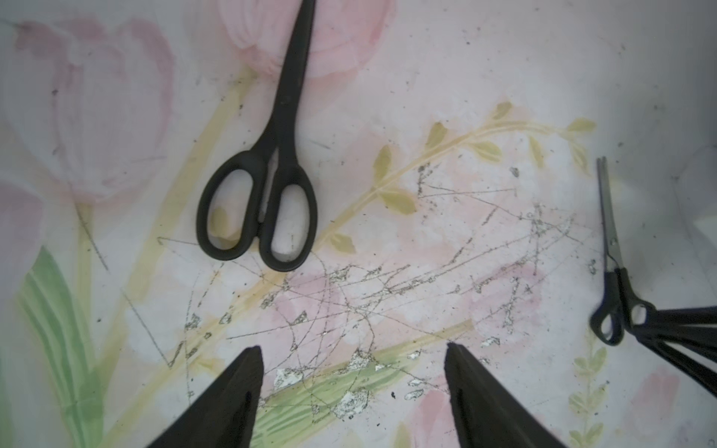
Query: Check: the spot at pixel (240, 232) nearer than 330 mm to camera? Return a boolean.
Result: true
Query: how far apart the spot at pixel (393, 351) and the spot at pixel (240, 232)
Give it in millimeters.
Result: I'd say 136 mm.
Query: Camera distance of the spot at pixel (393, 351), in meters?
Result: About 0.189 m.
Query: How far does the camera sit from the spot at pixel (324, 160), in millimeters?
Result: About 170 mm from the camera.
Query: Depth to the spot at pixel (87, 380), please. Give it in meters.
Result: Its depth is about 0.154 m.
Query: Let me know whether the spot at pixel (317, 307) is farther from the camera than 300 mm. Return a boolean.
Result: false
